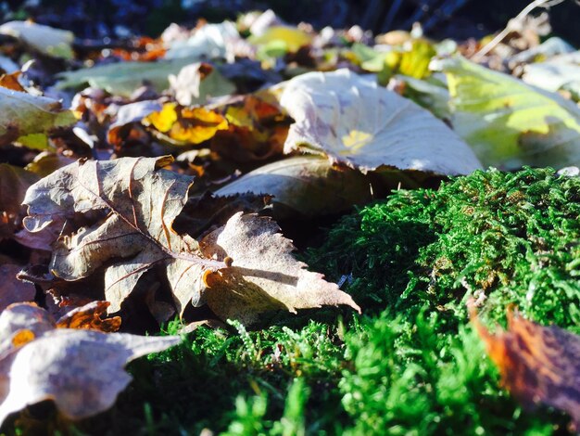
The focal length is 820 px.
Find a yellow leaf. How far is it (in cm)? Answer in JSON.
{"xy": [283, 36], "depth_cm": 84.4}
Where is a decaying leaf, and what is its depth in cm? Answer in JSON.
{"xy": [152, 240], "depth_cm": 29.6}
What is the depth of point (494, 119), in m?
0.39
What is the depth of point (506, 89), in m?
0.40
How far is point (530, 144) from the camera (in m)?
0.38
